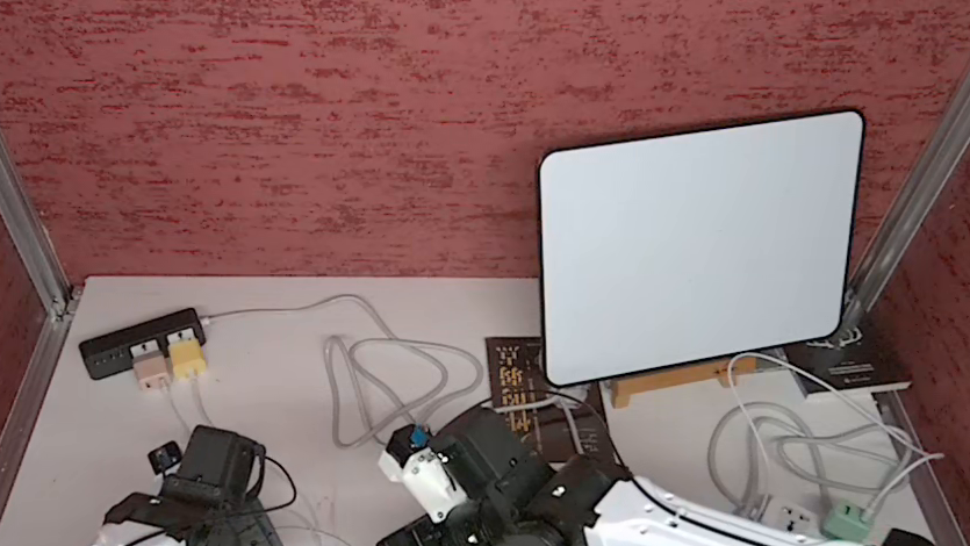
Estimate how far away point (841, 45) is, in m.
0.974
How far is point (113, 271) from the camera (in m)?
1.253
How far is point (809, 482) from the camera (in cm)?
104.2
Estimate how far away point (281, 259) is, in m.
1.236
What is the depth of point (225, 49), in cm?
97.2
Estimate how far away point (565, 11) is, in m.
0.941
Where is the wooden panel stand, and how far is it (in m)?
(721, 372), 1.077 m
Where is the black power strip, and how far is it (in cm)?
(109, 353), 111.8 cm
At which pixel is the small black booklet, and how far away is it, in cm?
(859, 359), 115.1 cm
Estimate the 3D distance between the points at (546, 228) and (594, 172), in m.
0.081
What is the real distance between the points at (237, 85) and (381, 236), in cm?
28.9
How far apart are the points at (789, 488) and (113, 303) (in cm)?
94.7
